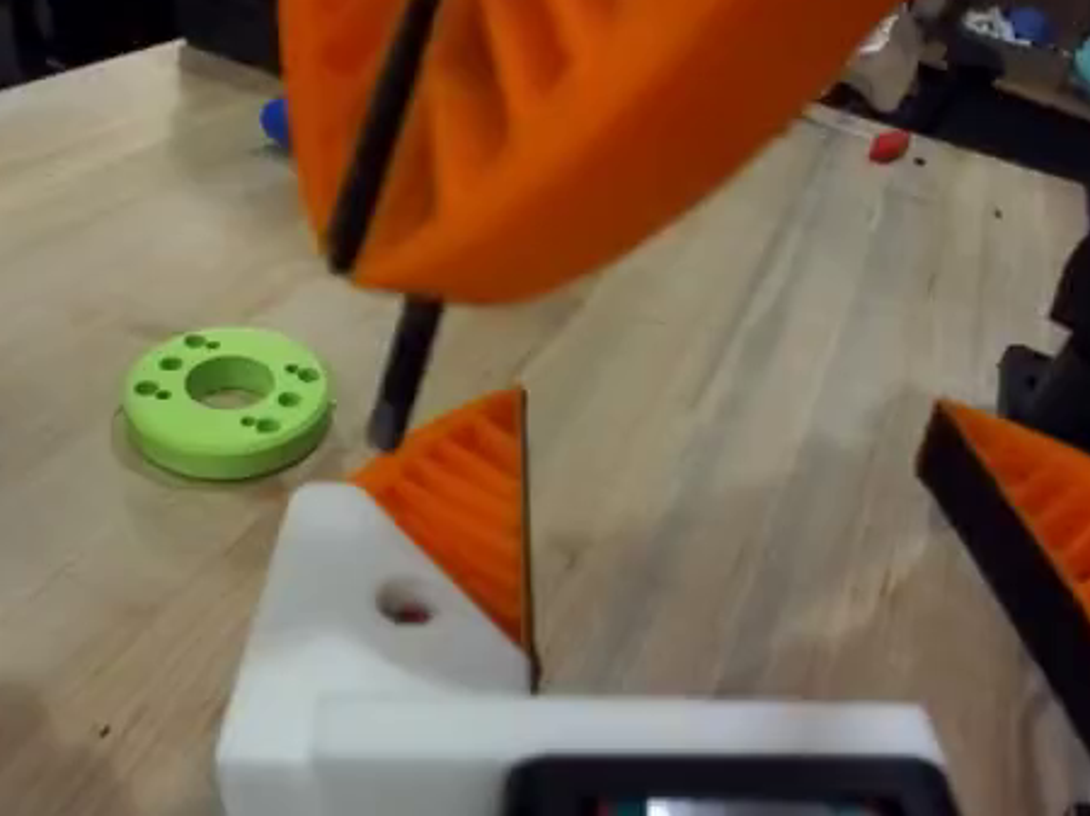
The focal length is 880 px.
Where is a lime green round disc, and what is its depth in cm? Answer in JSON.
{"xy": [226, 400], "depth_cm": 41.1}
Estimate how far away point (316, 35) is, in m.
0.092
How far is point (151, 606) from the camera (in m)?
0.322
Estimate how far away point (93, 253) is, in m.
0.493
